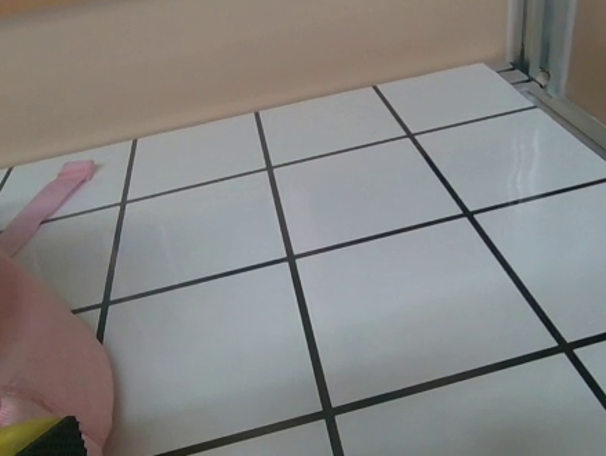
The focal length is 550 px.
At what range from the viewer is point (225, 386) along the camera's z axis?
232 millimetres

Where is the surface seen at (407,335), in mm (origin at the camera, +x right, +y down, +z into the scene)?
(46, 47, 235)

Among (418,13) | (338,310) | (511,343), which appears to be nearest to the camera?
(511,343)

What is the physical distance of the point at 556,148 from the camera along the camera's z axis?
1.092 ft

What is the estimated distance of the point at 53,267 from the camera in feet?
1.06

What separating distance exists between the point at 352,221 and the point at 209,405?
131 mm

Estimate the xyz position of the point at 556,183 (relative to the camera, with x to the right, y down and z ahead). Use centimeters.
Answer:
(14.6, -2.6, 30.5)

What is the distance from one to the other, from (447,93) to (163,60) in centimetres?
23.1

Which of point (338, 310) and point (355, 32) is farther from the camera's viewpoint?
point (355, 32)

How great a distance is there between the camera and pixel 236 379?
0.23 metres

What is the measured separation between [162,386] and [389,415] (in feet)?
0.33

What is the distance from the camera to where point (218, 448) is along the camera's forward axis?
0.21 meters

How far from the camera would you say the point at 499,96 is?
0.40m

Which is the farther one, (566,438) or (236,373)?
(236,373)

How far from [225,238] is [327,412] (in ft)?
0.45

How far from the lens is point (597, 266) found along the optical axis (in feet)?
0.81

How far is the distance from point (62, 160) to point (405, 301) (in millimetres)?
314

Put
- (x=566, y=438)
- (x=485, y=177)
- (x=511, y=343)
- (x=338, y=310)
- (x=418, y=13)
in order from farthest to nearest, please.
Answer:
(x=418, y=13), (x=485, y=177), (x=338, y=310), (x=511, y=343), (x=566, y=438)

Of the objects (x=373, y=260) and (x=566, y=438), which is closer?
(x=566, y=438)

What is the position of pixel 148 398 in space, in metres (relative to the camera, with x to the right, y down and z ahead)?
(-0.066, 0.073, 0.234)

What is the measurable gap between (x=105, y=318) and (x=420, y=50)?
1.156ft

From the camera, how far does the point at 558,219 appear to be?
0.918ft

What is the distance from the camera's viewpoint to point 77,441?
0.09 meters
